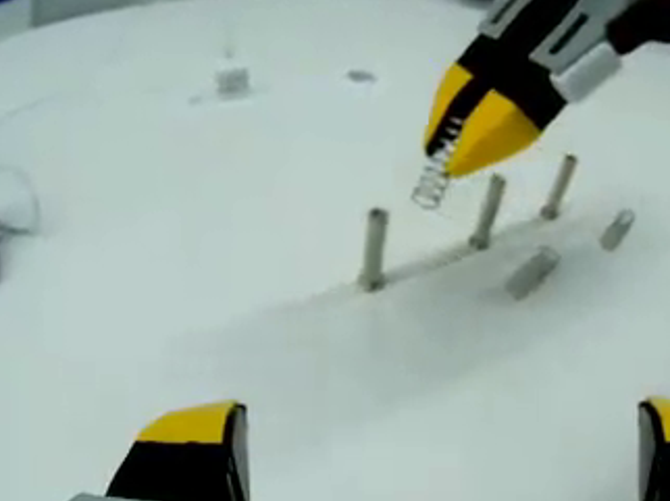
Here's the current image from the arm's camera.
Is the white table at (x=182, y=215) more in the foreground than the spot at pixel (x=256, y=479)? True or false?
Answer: False.
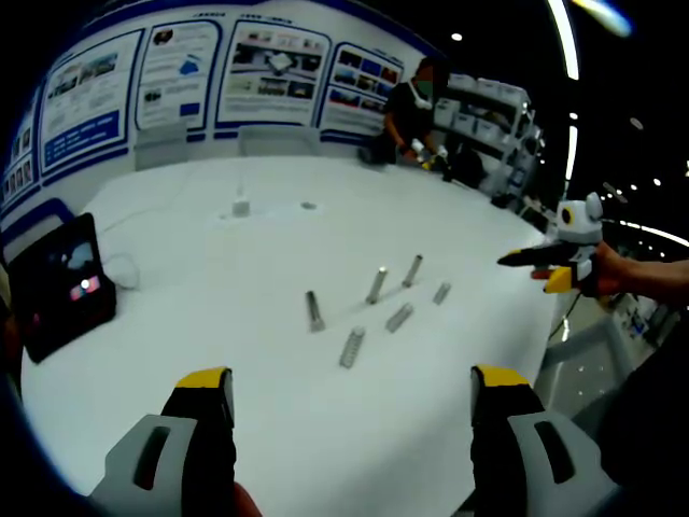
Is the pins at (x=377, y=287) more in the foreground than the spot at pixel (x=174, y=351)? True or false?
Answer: False.
